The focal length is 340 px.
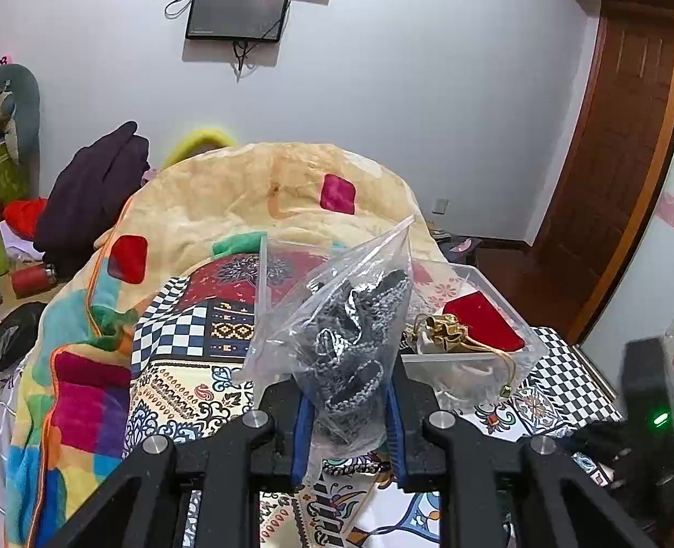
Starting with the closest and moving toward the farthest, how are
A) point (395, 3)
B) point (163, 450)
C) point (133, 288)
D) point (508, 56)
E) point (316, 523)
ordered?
point (163, 450) < point (316, 523) < point (133, 288) < point (395, 3) < point (508, 56)

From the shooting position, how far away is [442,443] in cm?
7.0

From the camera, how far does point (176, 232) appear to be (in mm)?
575

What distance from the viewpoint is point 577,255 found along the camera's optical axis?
1.687 meters

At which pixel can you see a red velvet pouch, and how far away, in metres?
[486,323], 0.281 metres

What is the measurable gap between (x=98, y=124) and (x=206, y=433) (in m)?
1.546

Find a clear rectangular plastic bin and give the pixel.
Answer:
[532,353]

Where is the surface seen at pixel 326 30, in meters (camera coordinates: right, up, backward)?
(-0.056, 1.048, -1.160)

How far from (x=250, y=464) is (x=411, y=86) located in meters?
1.668

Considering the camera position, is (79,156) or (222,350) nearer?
(222,350)

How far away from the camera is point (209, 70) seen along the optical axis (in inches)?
45.13

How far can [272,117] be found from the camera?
4.412 ft

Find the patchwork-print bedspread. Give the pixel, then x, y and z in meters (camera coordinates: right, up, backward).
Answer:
(198, 345), at (-0.125, -0.064, -0.278)

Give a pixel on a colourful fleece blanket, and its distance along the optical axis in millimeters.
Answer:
[263, 193], 671 millimeters

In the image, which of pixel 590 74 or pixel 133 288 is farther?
pixel 590 74

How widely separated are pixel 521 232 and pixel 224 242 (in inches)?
86.13

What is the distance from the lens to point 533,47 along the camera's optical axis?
1.336m

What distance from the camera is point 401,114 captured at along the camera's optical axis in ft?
4.822

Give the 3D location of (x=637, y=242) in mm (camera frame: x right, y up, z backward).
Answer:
(1128, 118, -872)

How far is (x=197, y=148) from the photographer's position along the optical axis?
4.285 feet

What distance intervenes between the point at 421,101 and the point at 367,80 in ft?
0.978
